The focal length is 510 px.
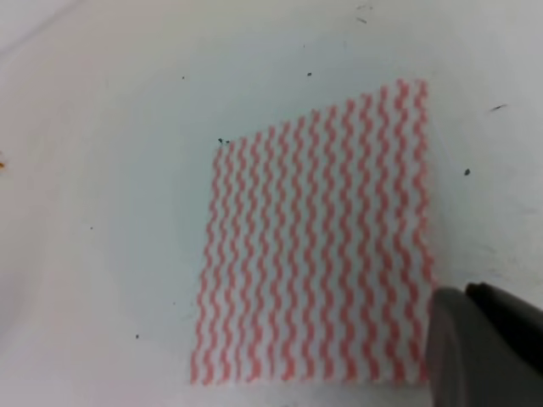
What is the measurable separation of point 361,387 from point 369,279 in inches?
2.56

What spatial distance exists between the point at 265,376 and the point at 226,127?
234 mm

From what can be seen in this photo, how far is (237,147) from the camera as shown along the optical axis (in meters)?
0.45

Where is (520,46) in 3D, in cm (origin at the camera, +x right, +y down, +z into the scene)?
(16.5, -11.0, 33.2)

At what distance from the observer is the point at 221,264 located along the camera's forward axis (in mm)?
408

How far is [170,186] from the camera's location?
0.49 meters

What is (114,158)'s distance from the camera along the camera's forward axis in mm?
569

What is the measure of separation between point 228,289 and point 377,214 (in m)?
0.13

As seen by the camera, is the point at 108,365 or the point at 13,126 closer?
the point at 108,365

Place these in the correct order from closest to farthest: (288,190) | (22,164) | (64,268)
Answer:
(288,190) < (64,268) < (22,164)

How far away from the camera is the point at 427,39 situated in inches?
14.94

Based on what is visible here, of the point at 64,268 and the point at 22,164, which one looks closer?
the point at 64,268

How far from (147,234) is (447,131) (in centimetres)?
27.8

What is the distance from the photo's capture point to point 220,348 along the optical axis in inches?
14.75

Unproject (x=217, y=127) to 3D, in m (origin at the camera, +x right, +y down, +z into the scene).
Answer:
(-0.041, -0.086, 0.483)

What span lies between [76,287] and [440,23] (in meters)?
0.40

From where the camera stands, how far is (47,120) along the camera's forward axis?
0.69 metres

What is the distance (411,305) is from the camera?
303mm

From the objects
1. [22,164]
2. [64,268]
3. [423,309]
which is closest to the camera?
[423,309]

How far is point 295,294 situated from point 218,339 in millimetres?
71

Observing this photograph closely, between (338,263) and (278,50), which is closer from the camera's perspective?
(338,263)

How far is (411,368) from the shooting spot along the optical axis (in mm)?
288

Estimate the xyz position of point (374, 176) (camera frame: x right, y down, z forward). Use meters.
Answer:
(0.077, -0.029, 0.355)
